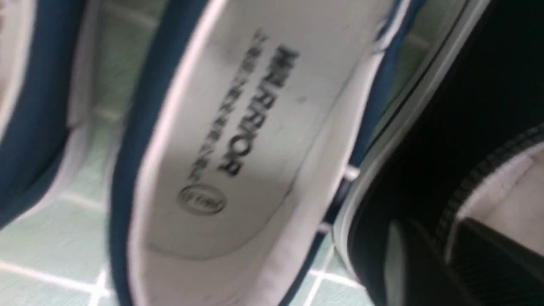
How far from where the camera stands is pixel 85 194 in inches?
6.12

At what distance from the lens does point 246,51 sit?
0.127 meters

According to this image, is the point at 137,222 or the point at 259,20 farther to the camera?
the point at 259,20

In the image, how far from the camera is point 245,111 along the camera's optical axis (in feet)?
0.439

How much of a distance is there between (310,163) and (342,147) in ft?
0.107

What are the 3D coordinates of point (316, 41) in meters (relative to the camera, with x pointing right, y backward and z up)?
(0.015, -0.131, 0.039)

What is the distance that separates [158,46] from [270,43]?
0.177ft

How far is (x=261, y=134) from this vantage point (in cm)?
13.8

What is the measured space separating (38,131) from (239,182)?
0.065m

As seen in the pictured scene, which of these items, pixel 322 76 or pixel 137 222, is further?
pixel 322 76

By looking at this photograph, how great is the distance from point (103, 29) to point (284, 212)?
93 mm

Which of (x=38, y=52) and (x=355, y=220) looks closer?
(x=38, y=52)

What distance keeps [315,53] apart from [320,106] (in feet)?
0.061

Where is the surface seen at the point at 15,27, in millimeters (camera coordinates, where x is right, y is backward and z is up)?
(-79, -118, 40)

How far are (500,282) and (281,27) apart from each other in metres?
0.096

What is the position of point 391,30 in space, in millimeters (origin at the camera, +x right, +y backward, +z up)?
(31, -101, 33)

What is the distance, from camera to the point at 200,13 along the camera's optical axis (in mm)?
78

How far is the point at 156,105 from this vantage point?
0.266 ft

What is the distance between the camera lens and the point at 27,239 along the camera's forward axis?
0.513 feet

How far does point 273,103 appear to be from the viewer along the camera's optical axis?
135 millimetres

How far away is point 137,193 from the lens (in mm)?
87
